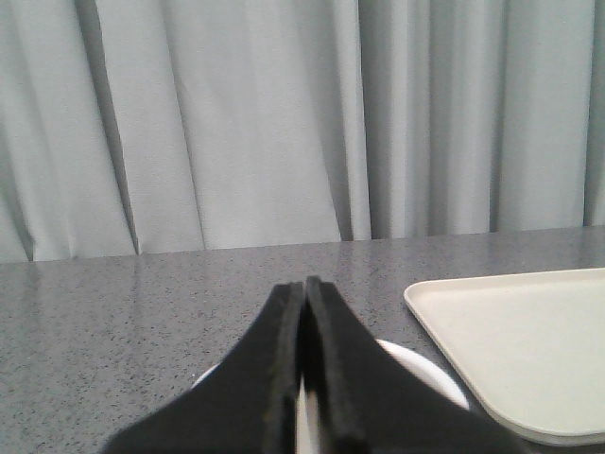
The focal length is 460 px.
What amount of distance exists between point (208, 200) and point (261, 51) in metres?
0.208

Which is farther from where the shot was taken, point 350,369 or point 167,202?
point 167,202

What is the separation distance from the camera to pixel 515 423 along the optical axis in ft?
0.828

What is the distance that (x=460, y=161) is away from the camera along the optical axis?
25.66 inches

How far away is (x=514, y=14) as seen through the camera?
25.62 inches

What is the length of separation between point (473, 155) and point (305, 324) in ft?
1.919

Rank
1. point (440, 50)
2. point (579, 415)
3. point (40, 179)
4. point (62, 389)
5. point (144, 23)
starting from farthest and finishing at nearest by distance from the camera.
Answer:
point (440, 50) → point (40, 179) → point (144, 23) → point (62, 389) → point (579, 415)

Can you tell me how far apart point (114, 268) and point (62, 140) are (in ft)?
0.564

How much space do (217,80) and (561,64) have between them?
460 mm

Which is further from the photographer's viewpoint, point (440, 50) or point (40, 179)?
point (440, 50)

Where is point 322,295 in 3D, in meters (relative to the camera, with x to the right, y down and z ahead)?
(0.005, 0.021, 0.110)

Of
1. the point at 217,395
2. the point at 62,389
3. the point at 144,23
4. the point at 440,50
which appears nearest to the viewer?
the point at 217,395

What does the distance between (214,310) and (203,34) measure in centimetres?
36.5

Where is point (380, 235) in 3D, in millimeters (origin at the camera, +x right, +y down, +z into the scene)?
(115, 43, 687)

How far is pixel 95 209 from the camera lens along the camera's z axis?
60.9 centimetres

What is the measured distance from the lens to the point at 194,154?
0.626m

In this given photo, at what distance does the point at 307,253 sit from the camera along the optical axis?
602mm

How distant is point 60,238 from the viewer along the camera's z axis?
622 mm

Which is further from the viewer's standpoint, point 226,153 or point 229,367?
point 226,153

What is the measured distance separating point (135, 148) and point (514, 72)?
0.530m

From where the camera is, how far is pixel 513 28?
2.147 ft

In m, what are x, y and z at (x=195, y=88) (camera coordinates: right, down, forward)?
(-0.143, -0.155, 0.615)

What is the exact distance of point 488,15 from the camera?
1.983 ft
